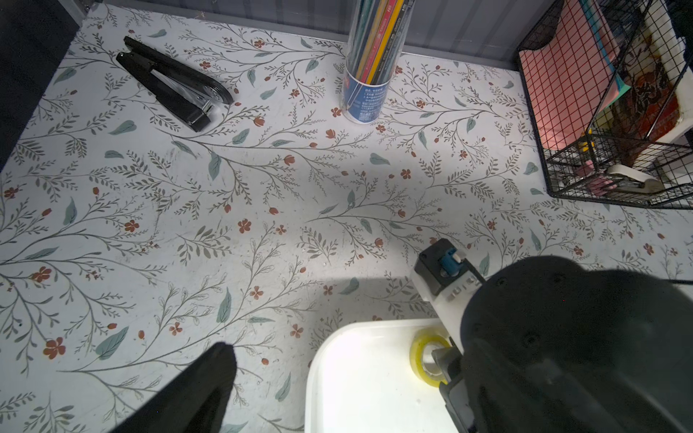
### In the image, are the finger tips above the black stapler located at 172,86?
No.

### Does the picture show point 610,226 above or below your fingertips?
Above.

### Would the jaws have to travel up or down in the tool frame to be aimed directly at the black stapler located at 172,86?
Up.

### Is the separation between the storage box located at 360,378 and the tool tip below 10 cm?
No.

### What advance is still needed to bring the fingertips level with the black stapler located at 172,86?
31.0 cm.

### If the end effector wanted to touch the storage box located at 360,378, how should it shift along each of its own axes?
Right: 1.6 cm; down: 18.3 cm; forward: 10.1 cm.

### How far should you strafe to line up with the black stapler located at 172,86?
Left: 23.8 cm.

